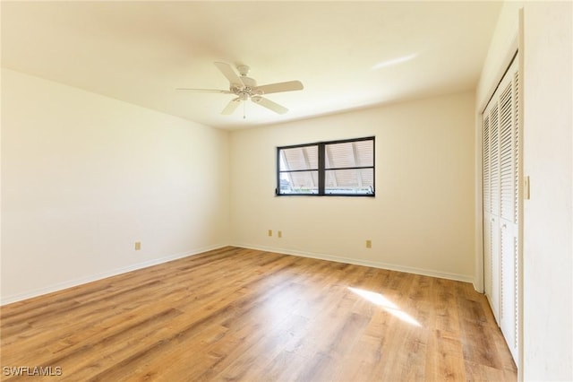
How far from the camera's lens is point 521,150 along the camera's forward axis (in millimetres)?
1336

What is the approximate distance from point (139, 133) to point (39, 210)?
5.10 ft

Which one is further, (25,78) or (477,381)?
(25,78)

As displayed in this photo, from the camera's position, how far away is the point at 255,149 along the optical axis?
510 centimetres

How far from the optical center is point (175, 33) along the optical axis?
6.71 feet

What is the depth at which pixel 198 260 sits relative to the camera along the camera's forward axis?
165 inches

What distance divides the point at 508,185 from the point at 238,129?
4469mm

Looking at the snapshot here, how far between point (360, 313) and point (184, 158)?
3.72m

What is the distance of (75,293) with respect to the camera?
2.85 meters

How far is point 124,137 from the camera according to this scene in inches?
143

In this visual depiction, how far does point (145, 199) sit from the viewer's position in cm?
390

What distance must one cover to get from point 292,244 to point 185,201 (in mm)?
2074

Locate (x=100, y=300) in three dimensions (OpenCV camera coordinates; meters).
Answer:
(-1.95, 1.15, 2.66)

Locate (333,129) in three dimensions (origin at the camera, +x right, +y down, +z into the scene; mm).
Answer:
(786, -1026, 4227)

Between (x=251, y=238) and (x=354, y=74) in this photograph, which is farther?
(x=251, y=238)

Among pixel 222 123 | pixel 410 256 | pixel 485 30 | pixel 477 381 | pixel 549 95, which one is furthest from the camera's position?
pixel 222 123

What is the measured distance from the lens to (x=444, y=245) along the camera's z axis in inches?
132

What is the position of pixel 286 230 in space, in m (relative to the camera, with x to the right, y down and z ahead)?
(0.01, 0.73, 4.72)

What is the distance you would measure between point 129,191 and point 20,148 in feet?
4.02

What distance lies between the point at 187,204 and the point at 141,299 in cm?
208

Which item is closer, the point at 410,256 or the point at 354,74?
the point at 354,74

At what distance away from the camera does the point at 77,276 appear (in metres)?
3.12

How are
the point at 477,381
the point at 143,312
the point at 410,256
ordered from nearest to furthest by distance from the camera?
the point at 477,381, the point at 143,312, the point at 410,256
